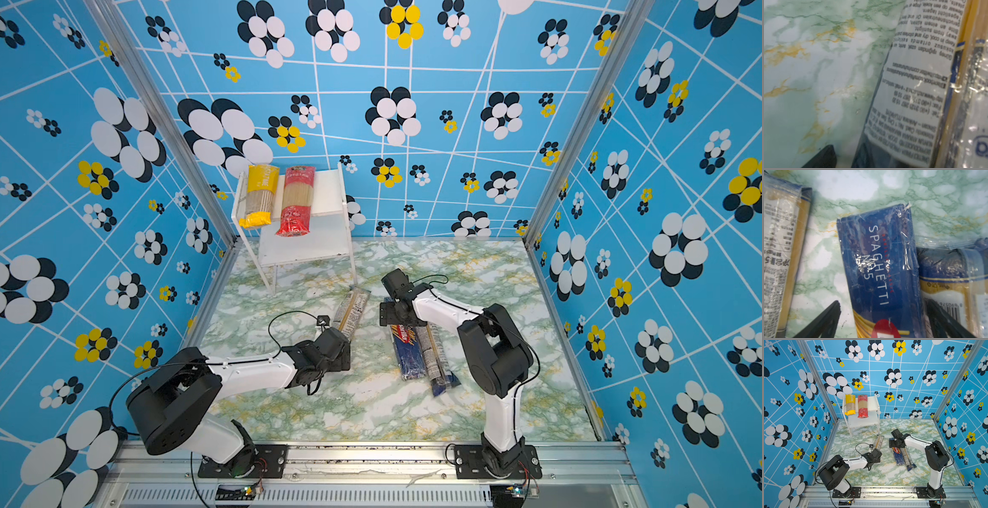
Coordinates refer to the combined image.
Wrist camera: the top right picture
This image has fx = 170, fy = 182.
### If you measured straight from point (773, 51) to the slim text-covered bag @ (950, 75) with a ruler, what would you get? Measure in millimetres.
114

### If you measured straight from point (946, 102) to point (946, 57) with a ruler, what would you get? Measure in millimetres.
18

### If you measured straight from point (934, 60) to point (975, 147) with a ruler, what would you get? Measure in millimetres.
37

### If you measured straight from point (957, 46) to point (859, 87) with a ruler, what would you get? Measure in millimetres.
67

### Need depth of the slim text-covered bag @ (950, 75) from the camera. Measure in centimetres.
6.6

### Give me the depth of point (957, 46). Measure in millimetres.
65

